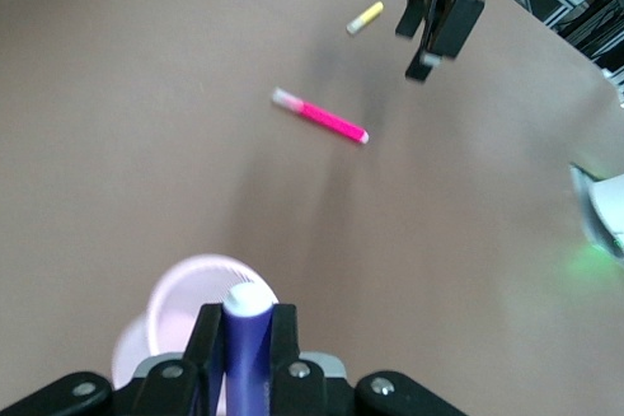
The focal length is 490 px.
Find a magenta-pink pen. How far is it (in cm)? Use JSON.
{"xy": [319, 116], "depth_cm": 61.0}
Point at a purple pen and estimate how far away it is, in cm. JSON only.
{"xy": [249, 302], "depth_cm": 14.7}
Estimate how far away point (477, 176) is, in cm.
72.9
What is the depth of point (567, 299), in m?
0.664
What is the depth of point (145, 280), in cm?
39.3
